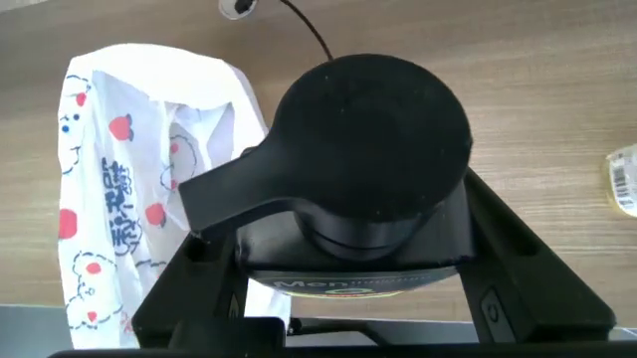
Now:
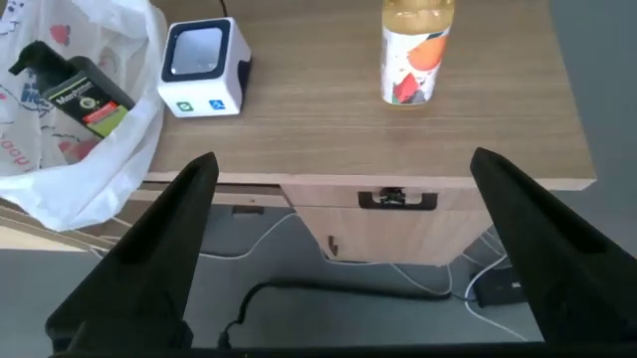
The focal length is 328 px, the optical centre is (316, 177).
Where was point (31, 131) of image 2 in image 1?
[130, 281]
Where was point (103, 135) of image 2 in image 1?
hidden
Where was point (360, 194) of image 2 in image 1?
hidden
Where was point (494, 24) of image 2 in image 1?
out of view
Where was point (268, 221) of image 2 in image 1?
hidden
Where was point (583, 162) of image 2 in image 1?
out of view
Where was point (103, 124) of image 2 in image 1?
hidden
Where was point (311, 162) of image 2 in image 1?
hidden
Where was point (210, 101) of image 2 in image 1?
hidden
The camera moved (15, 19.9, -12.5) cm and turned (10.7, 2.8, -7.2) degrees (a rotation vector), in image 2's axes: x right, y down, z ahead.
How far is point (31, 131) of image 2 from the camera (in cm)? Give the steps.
In image 1: (130, 281)
Lens distortion: small
With the camera's turn undone = (130, 281) rotated by (-10.7, -2.8, 7.2) degrees = (76, 329)
Shift in y = 329 - 131 = 198 px
Pixels from centre = 329 - 177 = 152 px
Depth = (focal length × move down - pixels from centre × move ahead) / shift = (328 × 19.9 - 152 × (-12.5)) / 198 = (6527.2 - (-1900)) / 198 = 8427.2 / 198 = 42.6 cm
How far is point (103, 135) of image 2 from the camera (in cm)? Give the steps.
In image 1: hidden, so can't triangulate
Depth by eye ≈ 44.5 cm
